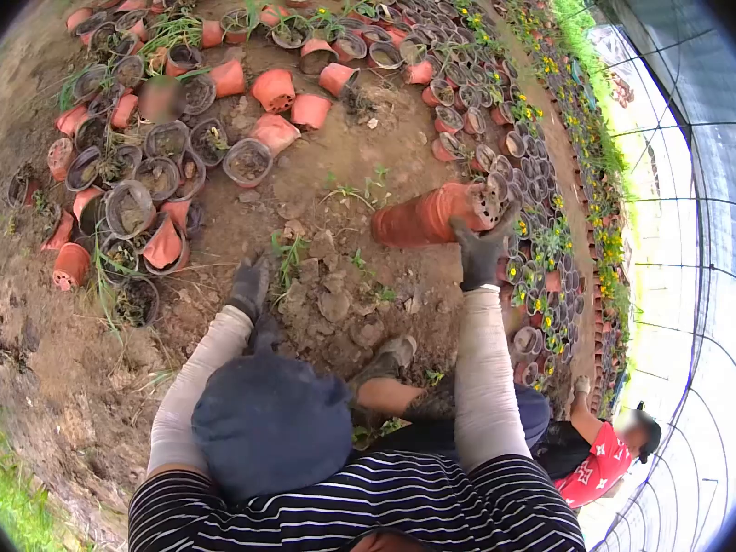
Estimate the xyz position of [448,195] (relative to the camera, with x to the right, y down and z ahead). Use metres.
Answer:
(0.127, -0.128, 0.426)

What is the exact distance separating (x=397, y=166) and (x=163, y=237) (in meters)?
0.587

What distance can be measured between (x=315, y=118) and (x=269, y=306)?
0.428m

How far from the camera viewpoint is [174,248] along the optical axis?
0.398 metres

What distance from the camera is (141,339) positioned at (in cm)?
45.4

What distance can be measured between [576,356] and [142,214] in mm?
2021

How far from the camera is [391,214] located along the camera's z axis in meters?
0.585

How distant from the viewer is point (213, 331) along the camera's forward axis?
34.7cm

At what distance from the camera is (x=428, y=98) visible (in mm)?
743

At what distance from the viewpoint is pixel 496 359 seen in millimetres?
363

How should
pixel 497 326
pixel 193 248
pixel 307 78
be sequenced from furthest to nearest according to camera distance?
pixel 307 78
pixel 193 248
pixel 497 326

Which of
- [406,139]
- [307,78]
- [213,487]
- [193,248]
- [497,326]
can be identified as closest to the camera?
[213,487]

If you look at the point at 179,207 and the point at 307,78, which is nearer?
the point at 179,207

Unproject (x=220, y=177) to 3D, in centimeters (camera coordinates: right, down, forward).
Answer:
(-31.2, -21.2, 51.8)

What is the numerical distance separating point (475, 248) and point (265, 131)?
470 millimetres

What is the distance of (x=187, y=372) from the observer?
311mm

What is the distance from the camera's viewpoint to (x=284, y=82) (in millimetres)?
481

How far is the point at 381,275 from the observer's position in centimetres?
70.4

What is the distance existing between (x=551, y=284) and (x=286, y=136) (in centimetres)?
104.6

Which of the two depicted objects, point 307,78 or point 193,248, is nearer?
point 193,248

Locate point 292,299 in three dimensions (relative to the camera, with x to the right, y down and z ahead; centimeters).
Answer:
(-15.0, 4.7, 55.3)

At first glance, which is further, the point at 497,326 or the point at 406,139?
the point at 406,139

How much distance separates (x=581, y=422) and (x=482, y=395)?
98.4cm
